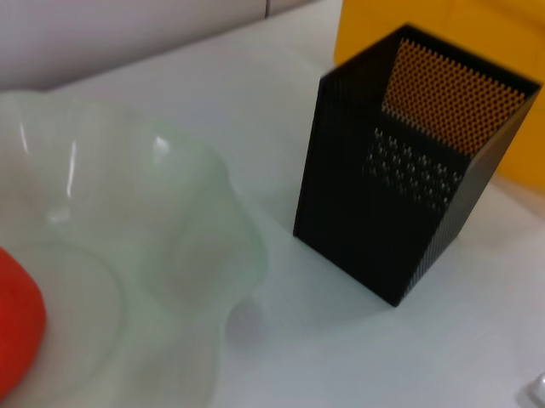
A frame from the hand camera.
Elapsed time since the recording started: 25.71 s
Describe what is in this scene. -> A pale, wavy-edged bowl with a red object in it sits on a white surface at the left. To the right is an empty-looking black mesh holder with an open top, and something yellow-orange stands behind it.
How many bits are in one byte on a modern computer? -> Eight bits
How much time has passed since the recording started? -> 25.71 s
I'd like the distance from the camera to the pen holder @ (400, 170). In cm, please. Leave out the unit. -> 21
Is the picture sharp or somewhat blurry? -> Somewhat blurry
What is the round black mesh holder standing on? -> The mesh holder has flat sides and corners rather than being round, and it stands on a white surface.
